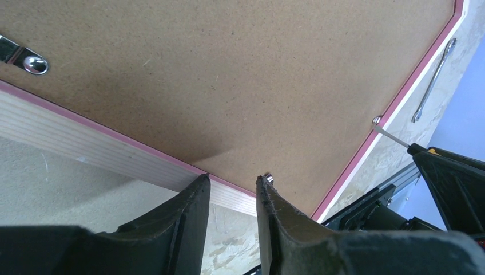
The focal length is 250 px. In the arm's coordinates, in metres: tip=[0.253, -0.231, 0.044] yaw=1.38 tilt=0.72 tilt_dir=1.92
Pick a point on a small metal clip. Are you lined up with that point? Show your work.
Small metal clip: pixel (17, 55)
Where the gripper would land if it went straight down: (214, 163)
Error right in the image: about -0.077 m
Error up in the image: about 0.077 m
Image right, in the arm's axes = (cos(yaw), sin(yaw)) = (cos(1.38), sin(1.38)) = (0.190, 0.982)
Image up, in the arm's axes = (-sin(yaw), cos(yaw)) = (-0.982, 0.190)
Move = error right * image right + error up * image up = -0.077 * (0.190, 0.982) + 0.077 * (-0.982, 0.190) = (-0.090, -0.061) m
New position = tip + move = (0.253, -0.231) + (-0.090, -0.061) = (0.163, -0.292) m
Length of the move = sqrt((-0.090)^2 + (-0.061)^2) = 0.109 m
Lined up (within 0.02 m)? 0.109 >= 0.02, so no
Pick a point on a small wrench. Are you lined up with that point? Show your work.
Small wrench: pixel (433, 79)
Where the gripper would land if it went straight down: (214, 163)
Error right in the image: about 0.408 m
Error up in the image: about -0.006 m (as if seen from straight overhead; perspective puts the point's pixel above the landing spot)
Image right, in the arm's axes = (cos(yaw), sin(yaw)) = (cos(1.38), sin(1.38)) = (0.190, 0.982)
Image up, in the arm's axes = (-sin(yaw), cos(yaw)) = (-0.982, 0.190)
Move = error right * image right + error up * image up = 0.408 * (0.190, 0.982) + (-0.006) * (-0.982, 0.190) = (0.083, 0.400) m
New position = tip + move = (0.253, -0.231) + (0.083, 0.400) = (0.336, 0.169) m
Length of the move = sqrt(0.083^2 + 0.400^2) = 0.409 m
Lined up (within 0.02 m)? 0.409 >= 0.02, so no
